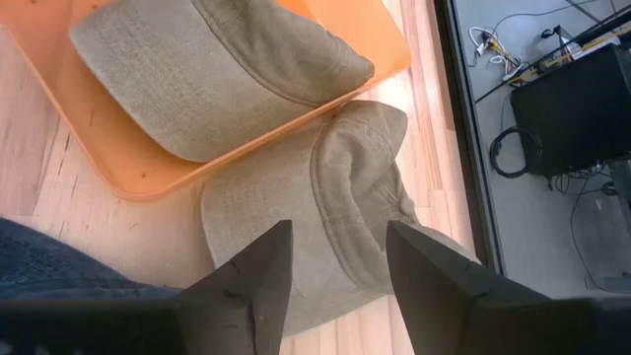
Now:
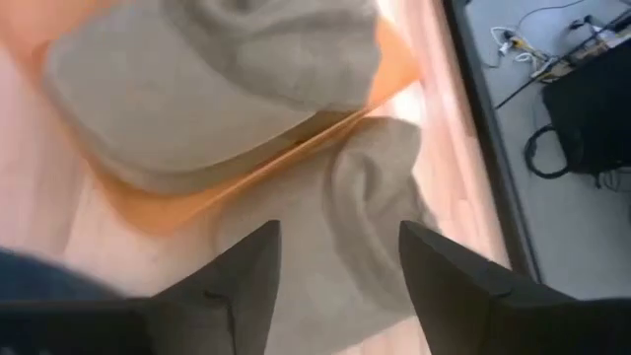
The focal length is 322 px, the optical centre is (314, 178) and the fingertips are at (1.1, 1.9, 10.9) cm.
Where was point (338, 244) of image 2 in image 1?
[324, 222]
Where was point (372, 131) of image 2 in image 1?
[360, 113]
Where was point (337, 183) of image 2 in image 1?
[325, 164]
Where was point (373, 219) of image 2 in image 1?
[357, 200]
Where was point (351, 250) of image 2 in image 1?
[336, 229]
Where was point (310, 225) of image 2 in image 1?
[297, 202]
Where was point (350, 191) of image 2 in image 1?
[337, 172]
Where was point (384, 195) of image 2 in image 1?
[368, 178]
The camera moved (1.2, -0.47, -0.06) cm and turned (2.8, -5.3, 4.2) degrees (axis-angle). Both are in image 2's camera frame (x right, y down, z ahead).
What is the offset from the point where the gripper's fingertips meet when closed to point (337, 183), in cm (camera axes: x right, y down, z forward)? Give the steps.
In image 1: (325, 164)
Lens distortion: small
With the camera's turn undone = (325, 164) rotated by (-2.8, 5.3, -4.2) degrees = (354, 178)
Disparity in x = 354 - 337 = 17 px
Pixels from centre = 354 - 314 = 40 px
Depth = (focal length · move right - pixels from centre · move ahead) / disparity = (322 · 1.2 - 40 · (-0.06)) / 17 = (386.4 - (-2.4)) / 17 = 388.8 / 17 = 22.9 cm
Right of the camera = (x - centre x) · depth / focal length = (337 - 314) · 22.9 / 322 = 1.6 cm
Down from the camera = (y - centre y) · depth / focal length = (183 - 178) · 22.9 / 322 = 0.4 cm
Offset = (right, down, depth) - fingertips = (1.6, 0.4, 22.9) - (1.1, 1.9, 10.9) = (0.5, -1.5, 12.0) cm
If I closed now, would that point be between the fingertips? no
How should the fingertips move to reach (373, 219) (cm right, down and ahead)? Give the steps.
In image 1: (357, 200)
Lens distortion: small
With the camera's turn undone = (357, 200) rotated by (-2.8, 5.3, -4.2) degrees = (390, 212)
Disparity in x = 390 - 373 = 17 px
Pixels from centre = 390 - 314 = 76 px
Depth = (focal length · move right - pixels from centre · move ahead) / disparity = (322 · 1.2 - 76 · (-0.06)) / 17 = (386.4 - (-4.56)) / 17 = 390.96 / 17 = 23.0 cm
Right of the camera = (x - centre x) · depth / focal length = (373 - 314) · 23.0 / 322 = 4.2 cm
Down from the camera = (y - centre y) · depth / focal length = (219 - 178) · 23.0 / 322 = 2.9 cm
Offset = (right, down, depth) - fingertips = (4.2, 2.9, 23.0) - (1.1, 1.9, 10.9) = (3.1, 1.0, 12.1) cm
If I closed now, would that point be between the fingertips? no
